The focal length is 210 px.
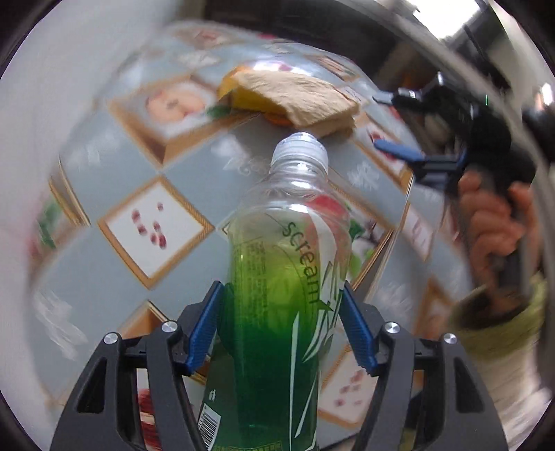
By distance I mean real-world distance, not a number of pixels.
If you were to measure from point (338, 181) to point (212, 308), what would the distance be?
180 millimetres

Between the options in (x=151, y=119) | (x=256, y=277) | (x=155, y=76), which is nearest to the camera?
(x=256, y=277)

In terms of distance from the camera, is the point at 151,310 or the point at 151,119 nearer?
the point at 151,310

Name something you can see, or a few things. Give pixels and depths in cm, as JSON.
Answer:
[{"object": "plastic bottle", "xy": [277, 312], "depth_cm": 7.9}, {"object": "tablecloth", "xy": [114, 271], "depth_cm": 11.0}]

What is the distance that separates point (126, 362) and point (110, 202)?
125 millimetres

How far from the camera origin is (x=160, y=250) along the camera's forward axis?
0.129m

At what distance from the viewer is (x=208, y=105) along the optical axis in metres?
0.200

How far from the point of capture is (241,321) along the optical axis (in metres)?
0.082

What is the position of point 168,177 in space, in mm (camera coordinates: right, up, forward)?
(-89, 42, 152)

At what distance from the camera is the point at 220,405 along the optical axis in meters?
0.075

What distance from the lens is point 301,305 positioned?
80mm

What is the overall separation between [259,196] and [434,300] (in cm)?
25.3

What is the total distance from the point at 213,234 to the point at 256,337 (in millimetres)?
90

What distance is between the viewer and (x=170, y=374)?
0.154 ft

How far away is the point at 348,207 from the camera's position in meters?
0.205

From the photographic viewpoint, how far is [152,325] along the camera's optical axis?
0.355 feet

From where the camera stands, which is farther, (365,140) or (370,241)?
(365,140)

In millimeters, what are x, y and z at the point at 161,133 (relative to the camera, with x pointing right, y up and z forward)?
(-112, 92, 166)
